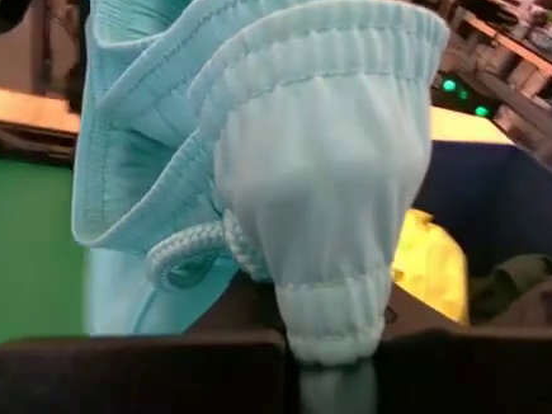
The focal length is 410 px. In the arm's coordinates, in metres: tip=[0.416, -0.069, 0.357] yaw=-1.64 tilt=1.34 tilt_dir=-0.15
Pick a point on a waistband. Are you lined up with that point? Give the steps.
Waistband: at (335, 306)
Spot straight below the gripper: below the image
Gap right in the image ≈ -0.005 m
Gap up in the image ≈ -0.038 m, after correcting for the viewing angle (in raw pixels, the point is above the landing spot)
Image right, in the arm's axes = (cos(yaw), sin(yaw)) = (cos(-1.64), sin(-1.64)) = (-0.069, -0.998)
Image up, in the arm's axes = (-sin(yaw), cos(yaw)) = (0.998, -0.069)
Move = gap right × image right + gap up × image up = -0.005 × (-0.069, -0.998) + (-0.038) × (0.998, -0.069) = (-0.038, 0.008) m
Goal = tip + move = (0.416, -0.069) + (-0.038, 0.008) = (0.378, -0.061) m
Length of the move = √((-0.038)² + 0.008²) = 0.039 m
Lined up (within 0.02 m)? 0.039 ≥ 0.02, so no
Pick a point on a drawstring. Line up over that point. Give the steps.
Drawstring: at (184, 258)
Spot straight below the gripper: below the image
Gap right in the image ≈ -0.027 m
Gap up in the image ≈ -0.005 m, after correcting for the viewing angle (in raw pixels, the point is above the landing spot)
Image right, in the arm's axes = (cos(yaw), sin(yaw)) = (cos(-1.64), sin(-1.64)) = (-0.069, -0.998)
Image up, in the arm's axes = (-sin(yaw), cos(yaw)) = (0.998, -0.069)
Move = gap right × image right + gap up × image up = -0.027 × (-0.069, -0.998) + (-0.005) × (0.998, -0.069) = (-0.003, 0.027) m
Goal = tip + move = (0.416, -0.069) + (-0.003, 0.027) = (0.413, -0.042) m
Length of the move = √((-0.003)² + 0.027²) = 0.027 m
Lined up before the move (within 0.02 m)? 0.027 ≥ 0.02, so no
